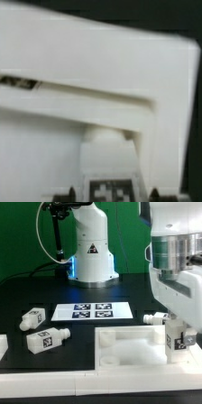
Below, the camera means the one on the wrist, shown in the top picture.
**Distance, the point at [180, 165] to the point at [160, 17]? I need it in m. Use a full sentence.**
Taking depth into account, the point at [180, 165] and the point at [160, 17] are 0.056m apart.

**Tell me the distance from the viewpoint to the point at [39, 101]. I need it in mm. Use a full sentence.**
The camera is separated from the point at [39, 101] by 106mm.

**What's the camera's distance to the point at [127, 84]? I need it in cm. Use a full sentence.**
The point at [127, 84] sits 10.7cm from the camera.

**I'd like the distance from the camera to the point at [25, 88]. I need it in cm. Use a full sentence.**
Seen from the camera, the point at [25, 88] lies at a depth of 10.6cm.

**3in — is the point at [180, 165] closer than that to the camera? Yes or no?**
No

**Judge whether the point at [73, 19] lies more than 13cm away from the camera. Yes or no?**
No

